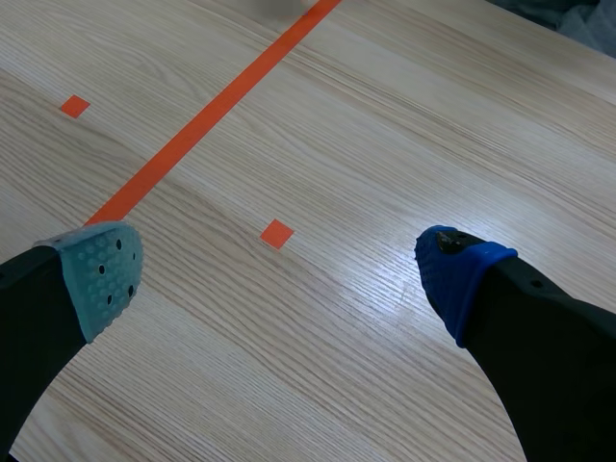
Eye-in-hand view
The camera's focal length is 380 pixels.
Which one is farther, camera-wise: point (x=588, y=336) or point (x=50, y=166)? Answer: point (x=50, y=166)
Which one is farther, camera-wise: point (x=116, y=124) or point (x=190, y=433)? Answer: point (x=116, y=124)
Which one is farther, camera-wise: point (x=393, y=254) or point (x=192, y=446)? Answer: point (x=393, y=254)
What's the 3D distance point (x=50, y=166) to point (x=192, y=446)? Answer: 244 mm
